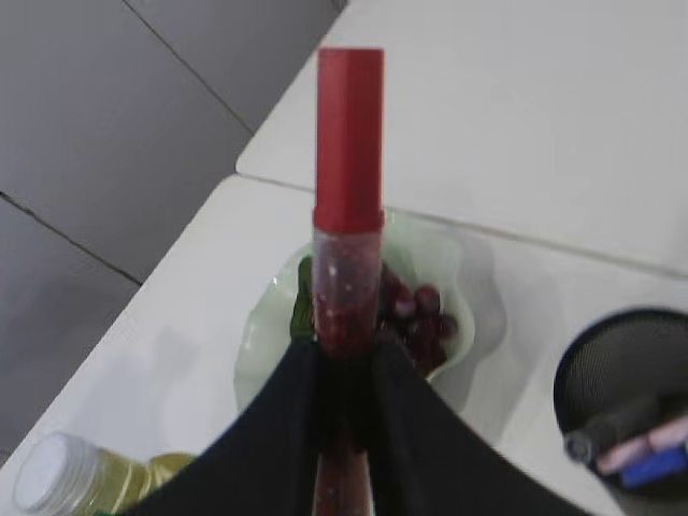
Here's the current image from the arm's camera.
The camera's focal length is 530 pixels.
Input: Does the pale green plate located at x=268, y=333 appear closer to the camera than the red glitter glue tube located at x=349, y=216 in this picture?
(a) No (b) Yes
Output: a
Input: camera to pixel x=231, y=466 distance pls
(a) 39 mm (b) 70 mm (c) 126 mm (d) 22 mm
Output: b
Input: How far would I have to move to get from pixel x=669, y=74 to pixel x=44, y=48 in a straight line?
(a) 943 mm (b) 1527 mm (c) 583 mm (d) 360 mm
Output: a
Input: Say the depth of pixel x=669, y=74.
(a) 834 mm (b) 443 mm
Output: b
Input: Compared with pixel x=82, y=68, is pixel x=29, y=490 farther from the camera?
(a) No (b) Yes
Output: a
